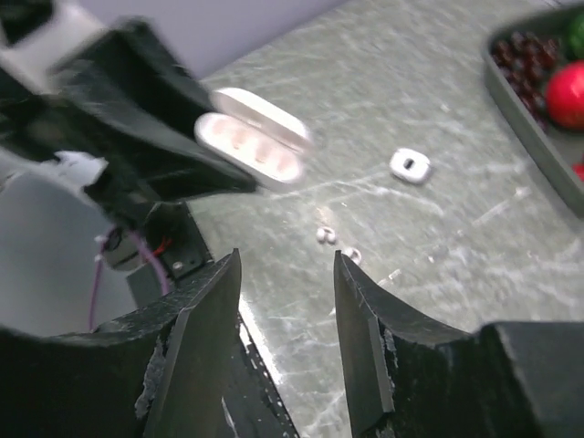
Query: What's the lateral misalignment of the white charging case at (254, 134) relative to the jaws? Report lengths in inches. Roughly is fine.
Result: Left 1 inch.
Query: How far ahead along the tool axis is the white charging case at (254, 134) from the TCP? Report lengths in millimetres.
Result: 96 millimetres.
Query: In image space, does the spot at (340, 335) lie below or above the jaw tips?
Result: In the picture, the spot at (340, 335) is below the jaw tips.
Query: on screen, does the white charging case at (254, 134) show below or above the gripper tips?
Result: In the photo, the white charging case at (254, 134) is above the gripper tips.
